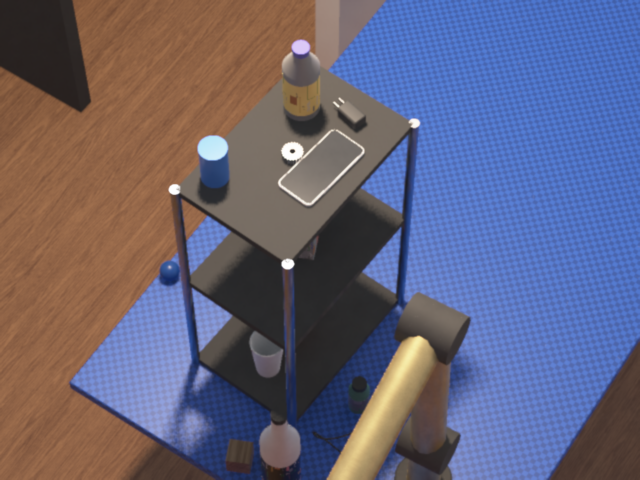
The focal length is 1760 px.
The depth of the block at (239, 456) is 11 ft.
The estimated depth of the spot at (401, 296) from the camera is 12 ft.
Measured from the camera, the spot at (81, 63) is 15 ft away.
